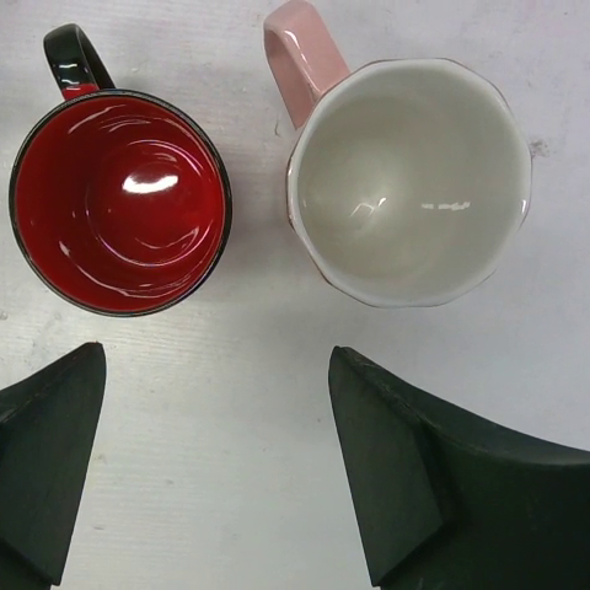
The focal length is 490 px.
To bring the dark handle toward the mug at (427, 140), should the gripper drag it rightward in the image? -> Yes
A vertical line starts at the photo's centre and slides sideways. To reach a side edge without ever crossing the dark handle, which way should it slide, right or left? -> Right
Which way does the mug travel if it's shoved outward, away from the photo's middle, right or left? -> Right
